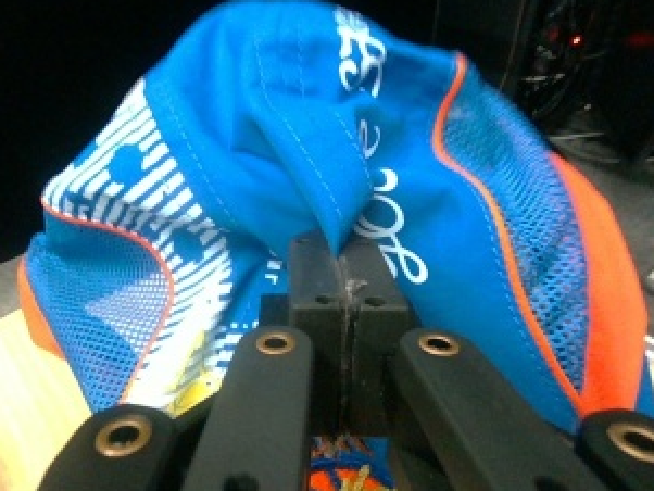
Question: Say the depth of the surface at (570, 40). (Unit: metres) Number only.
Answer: 1.64

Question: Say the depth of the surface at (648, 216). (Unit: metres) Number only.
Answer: 1.47

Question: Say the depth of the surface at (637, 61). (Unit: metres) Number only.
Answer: 1.45

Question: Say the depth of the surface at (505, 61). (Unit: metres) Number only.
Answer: 1.26

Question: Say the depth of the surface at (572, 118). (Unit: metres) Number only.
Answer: 1.85

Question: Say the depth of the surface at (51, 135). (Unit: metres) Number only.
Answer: 1.01

